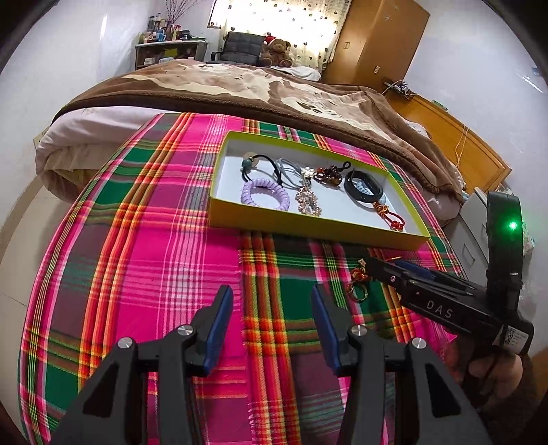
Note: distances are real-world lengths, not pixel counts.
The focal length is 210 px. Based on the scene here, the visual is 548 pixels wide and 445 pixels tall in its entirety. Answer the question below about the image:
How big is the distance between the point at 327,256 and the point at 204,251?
116 millimetres

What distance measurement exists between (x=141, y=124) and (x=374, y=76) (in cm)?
207.5

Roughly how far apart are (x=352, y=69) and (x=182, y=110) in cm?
187.9

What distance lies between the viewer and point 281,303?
161mm

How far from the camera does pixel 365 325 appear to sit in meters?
0.164

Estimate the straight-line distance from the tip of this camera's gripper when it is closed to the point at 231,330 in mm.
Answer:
43

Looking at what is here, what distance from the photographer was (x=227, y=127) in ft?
1.081

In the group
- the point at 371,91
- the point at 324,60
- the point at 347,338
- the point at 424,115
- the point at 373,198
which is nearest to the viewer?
the point at 347,338

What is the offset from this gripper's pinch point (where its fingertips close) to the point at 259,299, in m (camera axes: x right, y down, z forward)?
(-0.008, 0.014, 0.027)

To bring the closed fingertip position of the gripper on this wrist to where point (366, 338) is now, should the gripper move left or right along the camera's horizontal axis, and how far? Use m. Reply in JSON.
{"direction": "right", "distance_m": 0.038}

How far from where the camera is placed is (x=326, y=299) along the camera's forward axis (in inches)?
3.97

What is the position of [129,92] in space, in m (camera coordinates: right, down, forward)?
(-0.394, -0.398, 0.384)

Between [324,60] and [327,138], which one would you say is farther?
[324,60]

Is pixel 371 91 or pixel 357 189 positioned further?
pixel 371 91

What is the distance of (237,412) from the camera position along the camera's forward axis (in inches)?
3.92

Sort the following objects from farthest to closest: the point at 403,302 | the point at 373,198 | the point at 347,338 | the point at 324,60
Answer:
the point at 324,60, the point at 373,198, the point at 403,302, the point at 347,338

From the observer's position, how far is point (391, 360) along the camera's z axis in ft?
0.205

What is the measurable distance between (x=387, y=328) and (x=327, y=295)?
117 mm

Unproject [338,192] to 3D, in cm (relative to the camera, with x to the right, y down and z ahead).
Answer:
(9.4, -5.9, 27.8)

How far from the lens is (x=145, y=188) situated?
0.648 ft

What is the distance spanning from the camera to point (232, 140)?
0.869ft

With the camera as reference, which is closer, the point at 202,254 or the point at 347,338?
the point at 347,338

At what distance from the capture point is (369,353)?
0.205 feet

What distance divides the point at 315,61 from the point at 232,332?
9.115 ft

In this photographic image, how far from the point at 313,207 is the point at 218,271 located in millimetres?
132

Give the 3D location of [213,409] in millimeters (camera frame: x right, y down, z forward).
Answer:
(-36, 111, 97)

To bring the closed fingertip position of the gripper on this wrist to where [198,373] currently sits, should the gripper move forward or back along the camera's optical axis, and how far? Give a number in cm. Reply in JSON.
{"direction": "back", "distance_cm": 6.7}
